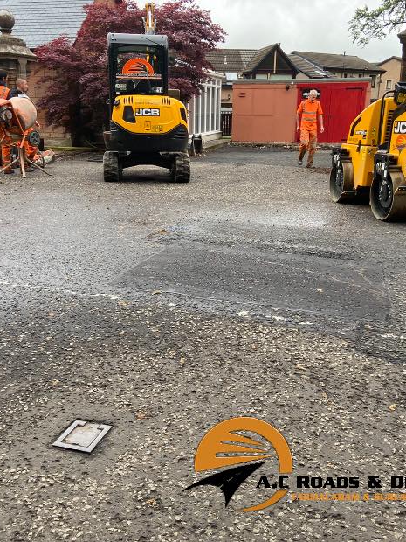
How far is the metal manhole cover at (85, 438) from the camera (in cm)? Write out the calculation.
Opposite edges: (52, 445), (112, 426)
True size ≈ 29.7 cm
Size in pixels = √((112 - 52)² + (445 - 426)²) = 63 px
Focal length ≈ 550 px
Depth = focal length · true size / size in pixels = 550 · 29.7 / 63 = 259.3 cm
